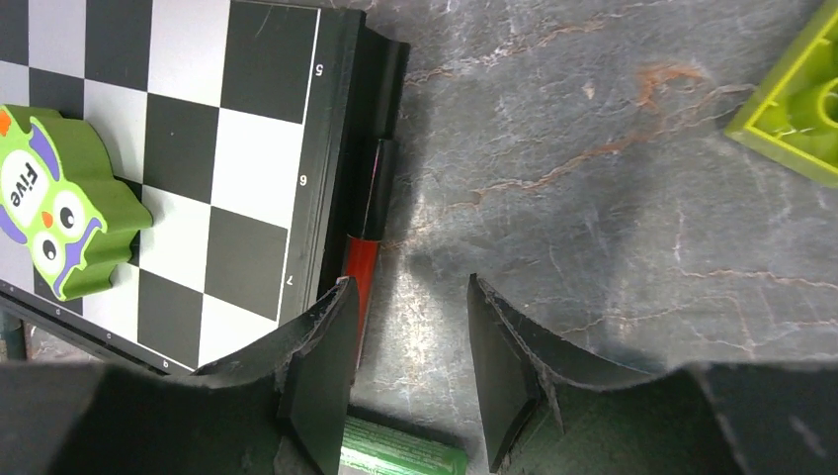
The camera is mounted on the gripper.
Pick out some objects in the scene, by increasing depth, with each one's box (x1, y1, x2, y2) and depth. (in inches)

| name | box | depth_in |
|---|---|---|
| green toy block | [725, 0, 838, 187] | 4.4 |
| black and white chessboard | [0, 0, 346, 373] | 5.9 |
| green toy block | [0, 105, 152, 301] | 6.3 |
| red and black pen | [345, 140, 398, 364] | 6.3 |

